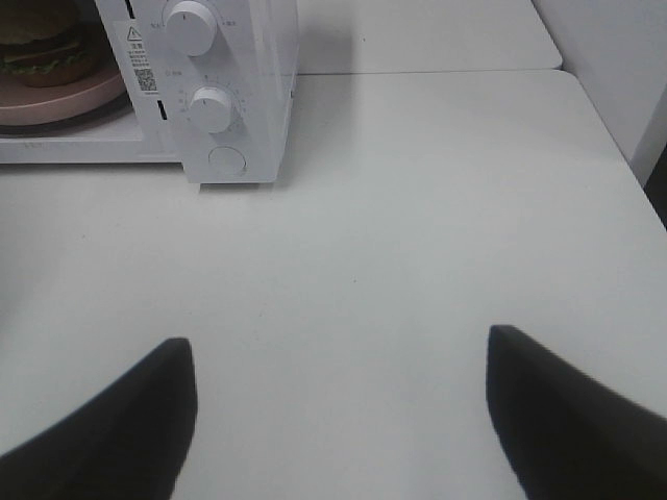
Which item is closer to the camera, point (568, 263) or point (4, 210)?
point (568, 263)

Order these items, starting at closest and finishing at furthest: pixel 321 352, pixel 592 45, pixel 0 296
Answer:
pixel 321 352, pixel 0 296, pixel 592 45

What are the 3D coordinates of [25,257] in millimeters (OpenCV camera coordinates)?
(-285, 24, 487)

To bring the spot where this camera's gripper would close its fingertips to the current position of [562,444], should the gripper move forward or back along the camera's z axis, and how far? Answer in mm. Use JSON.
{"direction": "back", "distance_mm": 33}

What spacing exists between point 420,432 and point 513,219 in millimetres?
233

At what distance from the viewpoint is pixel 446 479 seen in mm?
337

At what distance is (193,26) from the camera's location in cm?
39.6

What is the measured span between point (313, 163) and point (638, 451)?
0.514m

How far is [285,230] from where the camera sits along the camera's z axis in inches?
19.63

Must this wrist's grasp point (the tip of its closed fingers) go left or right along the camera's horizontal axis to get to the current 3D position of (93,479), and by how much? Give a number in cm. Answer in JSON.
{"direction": "left", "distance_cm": 3.3}

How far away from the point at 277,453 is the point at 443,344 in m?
0.148

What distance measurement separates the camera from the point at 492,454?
0.347 metres

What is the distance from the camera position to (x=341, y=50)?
2.427 ft

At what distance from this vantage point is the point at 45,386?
1.295 ft

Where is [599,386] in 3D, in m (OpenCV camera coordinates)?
(0.044, 0.026, 0.088)

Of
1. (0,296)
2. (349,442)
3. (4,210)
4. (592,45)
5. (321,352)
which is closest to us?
(349,442)

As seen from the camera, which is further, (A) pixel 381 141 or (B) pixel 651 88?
(A) pixel 381 141

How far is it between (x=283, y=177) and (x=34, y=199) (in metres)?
0.257

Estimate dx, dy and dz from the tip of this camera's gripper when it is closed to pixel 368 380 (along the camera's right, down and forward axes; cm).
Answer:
(2.6, 7.9, 26.7)

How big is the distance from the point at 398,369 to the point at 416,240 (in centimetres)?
13.5

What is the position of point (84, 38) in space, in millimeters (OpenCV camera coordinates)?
(-274, -213, 580)

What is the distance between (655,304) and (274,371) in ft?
1.015

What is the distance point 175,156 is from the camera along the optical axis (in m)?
0.511

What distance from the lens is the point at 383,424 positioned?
0.364 meters

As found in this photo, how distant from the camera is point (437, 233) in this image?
19.24 inches

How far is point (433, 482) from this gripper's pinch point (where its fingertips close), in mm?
260

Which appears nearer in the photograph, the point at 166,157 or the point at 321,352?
the point at 321,352
